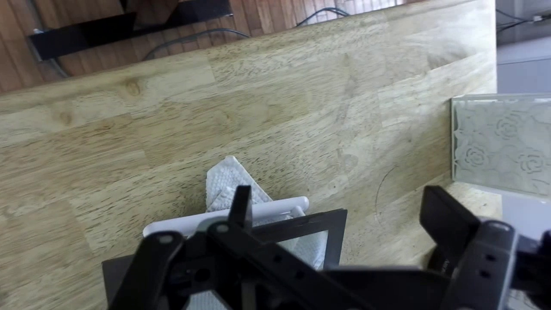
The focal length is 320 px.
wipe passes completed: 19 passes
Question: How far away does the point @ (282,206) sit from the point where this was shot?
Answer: Approx. 39.8 cm.

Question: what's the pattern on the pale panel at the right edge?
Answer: raised flower-like shapes

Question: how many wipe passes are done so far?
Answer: 19 passes are done.

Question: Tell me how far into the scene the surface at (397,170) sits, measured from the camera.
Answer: Approx. 52.6 cm.

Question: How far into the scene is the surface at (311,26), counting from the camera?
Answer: Approx. 41.6 cm.

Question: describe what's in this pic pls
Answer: A wooden tabletop seen from above, with black gripper parts at the bottom, a white rod-like object and some whitish textured material near them, and a pale patterned panel on the right.

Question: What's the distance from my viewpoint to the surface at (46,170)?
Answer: Approx. 30.2 cm.

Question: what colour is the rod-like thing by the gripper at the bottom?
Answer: It's white.

